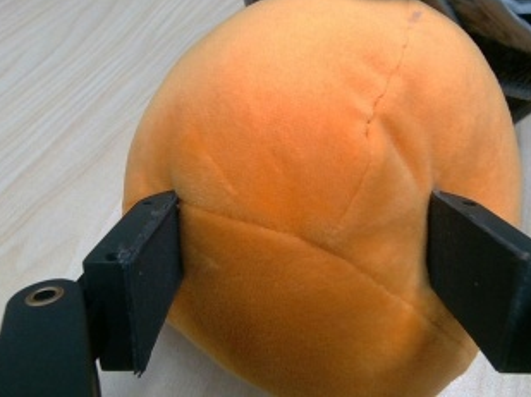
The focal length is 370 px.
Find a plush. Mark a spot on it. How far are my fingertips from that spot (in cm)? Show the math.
Where the fingertips would meet: at (301, 215), depth ~ 11.4 cm
Plush: at (318, 117), depth ~ 7.5 cm
Ahead = object depth - fingertip depth = 7.5 - 11.4 = -3.9 cm
Right of the fingertips ~ 0.0 cm
Down from the fingertips ~ -2.2 cm
Total distance = sqrt(ahead**2 + right**2 + down**2) = sqrt((-3.9)**2 + 0.0**2 + (-2.2)**2) = 4.5 cm
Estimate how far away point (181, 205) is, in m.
0.086
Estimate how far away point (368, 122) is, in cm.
7.6
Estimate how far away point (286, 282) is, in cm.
7.8
